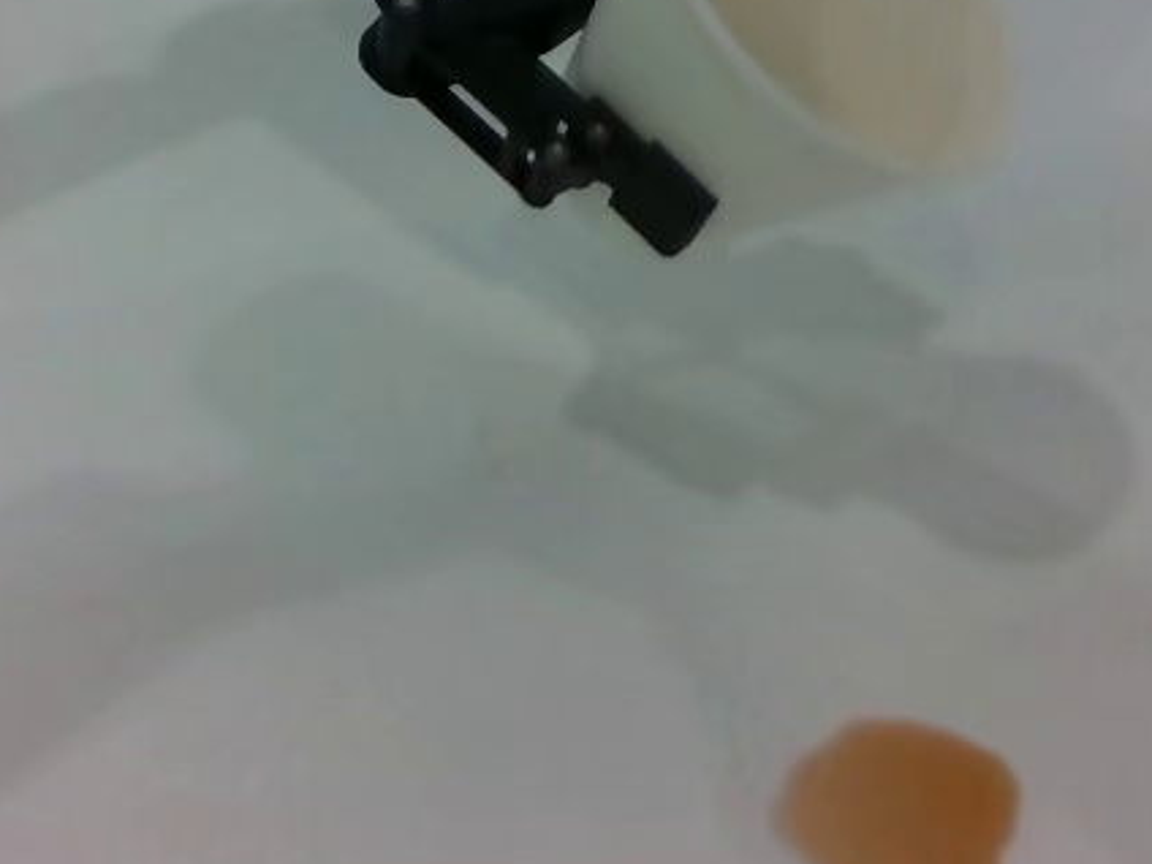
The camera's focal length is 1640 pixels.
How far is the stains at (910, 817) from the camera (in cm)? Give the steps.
Actual span ≈ 4.7 cm
Opposite edges: (775, 817), (1017, 817)
Apparent span = 1017 - 775 = 242 px
Depth = focal length × actual span / apparent span = 1640 × 4.7 / 242 = 31.9 cm
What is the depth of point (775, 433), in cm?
41.6
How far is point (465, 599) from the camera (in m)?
0.384
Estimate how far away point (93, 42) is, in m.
0.607
